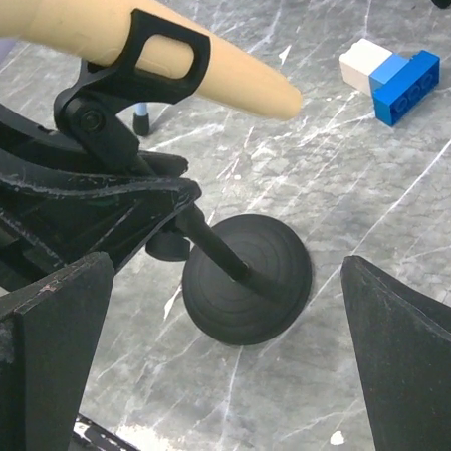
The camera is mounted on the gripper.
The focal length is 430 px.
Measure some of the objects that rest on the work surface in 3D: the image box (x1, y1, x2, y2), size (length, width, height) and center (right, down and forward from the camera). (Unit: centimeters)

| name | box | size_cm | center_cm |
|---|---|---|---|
| blue toy brick | [372, 51, 440, 126] | [6.6, 2.2, 3.2] | [16.4, -12.1, 38.0] |

